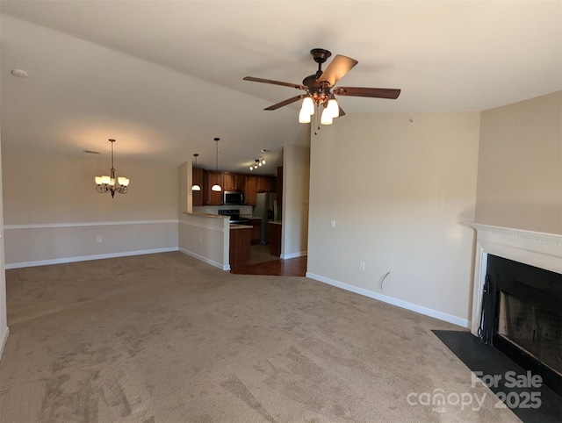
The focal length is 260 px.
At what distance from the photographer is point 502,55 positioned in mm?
1974

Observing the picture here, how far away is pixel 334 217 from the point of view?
440 centimetres

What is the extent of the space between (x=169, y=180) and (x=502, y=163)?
6.85 meters

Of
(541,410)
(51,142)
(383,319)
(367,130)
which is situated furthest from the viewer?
(51,142)

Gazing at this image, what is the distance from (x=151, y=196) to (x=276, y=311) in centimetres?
503

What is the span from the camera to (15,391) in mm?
1953

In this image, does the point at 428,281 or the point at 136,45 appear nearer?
the point at 136,45

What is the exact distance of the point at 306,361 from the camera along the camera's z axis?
239 centimetres

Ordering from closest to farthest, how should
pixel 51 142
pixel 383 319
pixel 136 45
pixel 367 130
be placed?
pixel 136 45 < pixel 383 319 < pixel 367 130 < pixel 51 142

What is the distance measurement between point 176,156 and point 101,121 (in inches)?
84.0

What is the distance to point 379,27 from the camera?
1.85 metres

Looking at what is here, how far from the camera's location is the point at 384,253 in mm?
3809

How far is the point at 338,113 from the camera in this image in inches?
81.9

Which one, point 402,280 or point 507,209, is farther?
point 402,280

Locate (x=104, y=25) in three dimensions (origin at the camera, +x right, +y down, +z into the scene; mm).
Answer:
(-1473, -1546, 2205)

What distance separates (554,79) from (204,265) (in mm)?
5754

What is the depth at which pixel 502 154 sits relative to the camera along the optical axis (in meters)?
2.78

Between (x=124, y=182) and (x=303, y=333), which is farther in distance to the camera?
(x=124, y=182)

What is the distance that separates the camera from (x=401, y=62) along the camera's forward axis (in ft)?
7.47

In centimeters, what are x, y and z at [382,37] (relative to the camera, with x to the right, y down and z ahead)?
(75, -128, 195)

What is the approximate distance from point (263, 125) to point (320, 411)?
14.9 ft

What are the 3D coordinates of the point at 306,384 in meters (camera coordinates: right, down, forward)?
(0.20, 1.37, 2.09)

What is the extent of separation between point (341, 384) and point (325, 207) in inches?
112
